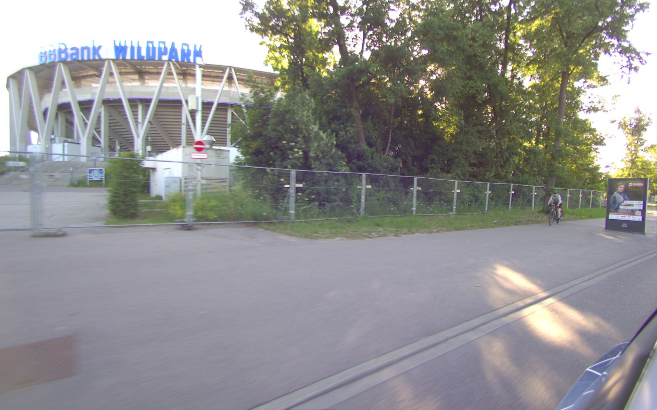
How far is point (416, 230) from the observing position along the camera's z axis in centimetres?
1183

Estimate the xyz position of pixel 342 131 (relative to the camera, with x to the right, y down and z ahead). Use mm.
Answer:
(973, -3567, 17974)

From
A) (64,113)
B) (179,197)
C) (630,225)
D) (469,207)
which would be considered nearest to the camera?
(179,197)

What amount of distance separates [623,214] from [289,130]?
611 inches

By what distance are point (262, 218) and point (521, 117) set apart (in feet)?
79.5

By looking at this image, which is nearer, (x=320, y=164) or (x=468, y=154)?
(x=320, y=164)

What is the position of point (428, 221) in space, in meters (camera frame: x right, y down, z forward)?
(4.50, 0.84, 14.55)

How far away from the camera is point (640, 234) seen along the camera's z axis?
1385 centimetres

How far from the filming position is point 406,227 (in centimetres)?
1262

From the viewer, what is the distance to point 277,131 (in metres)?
13.8

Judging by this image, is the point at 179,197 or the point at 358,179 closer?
the point at 179,197

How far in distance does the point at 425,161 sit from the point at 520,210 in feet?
23.3

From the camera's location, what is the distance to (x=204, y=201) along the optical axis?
11747mm

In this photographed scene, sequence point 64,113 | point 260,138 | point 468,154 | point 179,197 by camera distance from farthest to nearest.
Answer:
point 64,113, point 468,154, point 260,138, point 179,197

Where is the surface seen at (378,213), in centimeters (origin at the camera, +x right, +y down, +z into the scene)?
(245, 52, 1522)

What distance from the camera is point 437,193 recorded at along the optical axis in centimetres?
2102

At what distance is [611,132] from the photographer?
35.2m

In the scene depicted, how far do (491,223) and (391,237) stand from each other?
7.06m

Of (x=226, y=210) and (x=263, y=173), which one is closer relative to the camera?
(x=226, y=210)

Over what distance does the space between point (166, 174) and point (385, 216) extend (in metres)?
14.5

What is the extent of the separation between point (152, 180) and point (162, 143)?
58.4m

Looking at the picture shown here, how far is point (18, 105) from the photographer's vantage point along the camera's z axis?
68221 mm

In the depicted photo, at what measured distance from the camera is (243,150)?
45.1 ft
